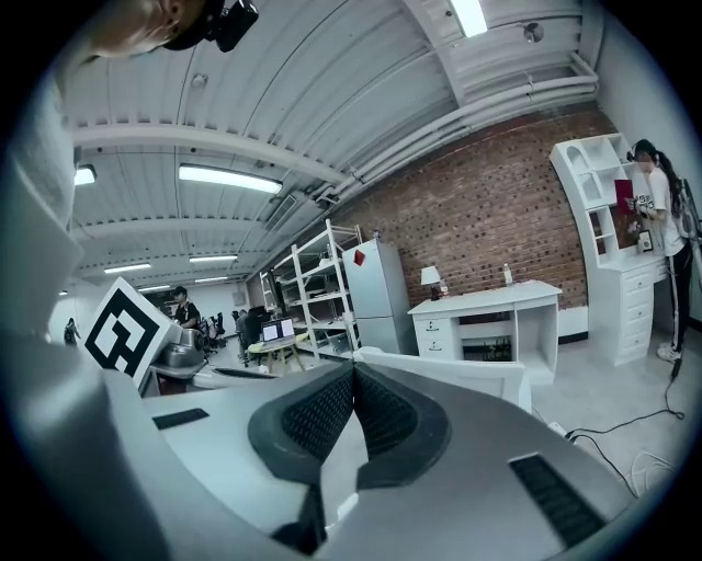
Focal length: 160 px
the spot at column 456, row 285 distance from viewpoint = 1.75 m.
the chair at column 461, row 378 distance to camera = 0.30 m.
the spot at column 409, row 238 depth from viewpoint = 2.07 m.
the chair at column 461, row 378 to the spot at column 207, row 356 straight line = 5.81 m.
